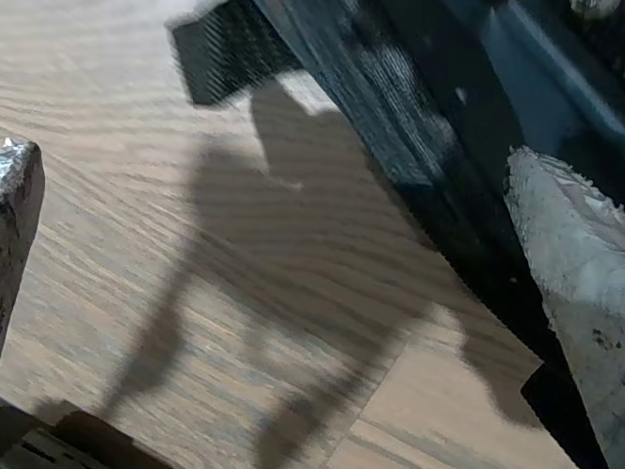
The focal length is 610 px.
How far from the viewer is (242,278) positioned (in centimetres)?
32.6

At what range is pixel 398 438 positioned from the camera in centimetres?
34.6

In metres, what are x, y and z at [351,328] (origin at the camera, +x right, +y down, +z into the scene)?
(0.019, 0.048, 0.324)

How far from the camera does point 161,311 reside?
1.136 ft

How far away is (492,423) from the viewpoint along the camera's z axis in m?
0.329

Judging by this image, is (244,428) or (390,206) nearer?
(390,206)

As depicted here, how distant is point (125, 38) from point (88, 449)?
275mm

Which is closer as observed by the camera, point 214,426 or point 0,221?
point 0,221

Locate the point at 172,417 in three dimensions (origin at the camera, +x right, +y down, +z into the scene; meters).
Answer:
(-0.088, 0.114, 0.378)

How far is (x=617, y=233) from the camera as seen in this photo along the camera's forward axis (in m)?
0.102

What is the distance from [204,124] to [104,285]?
0.121 meters

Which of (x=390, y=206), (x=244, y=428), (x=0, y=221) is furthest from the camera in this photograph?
(x=244, y=428)

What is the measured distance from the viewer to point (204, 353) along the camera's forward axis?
35.1cm

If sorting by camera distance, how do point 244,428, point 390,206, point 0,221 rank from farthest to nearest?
point 244,428 → point 390,206 → point 0,221

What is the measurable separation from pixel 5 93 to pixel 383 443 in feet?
0.931

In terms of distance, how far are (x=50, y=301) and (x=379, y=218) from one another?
21.0 centimetres

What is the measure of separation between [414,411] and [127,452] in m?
0.193

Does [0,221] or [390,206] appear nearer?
[0,221]

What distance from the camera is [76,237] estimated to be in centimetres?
33.9

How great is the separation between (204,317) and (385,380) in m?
0.103

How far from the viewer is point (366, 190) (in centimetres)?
29.3

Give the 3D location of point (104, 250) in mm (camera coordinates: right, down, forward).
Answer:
(-120, 10, 338)

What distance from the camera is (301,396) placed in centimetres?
34.9
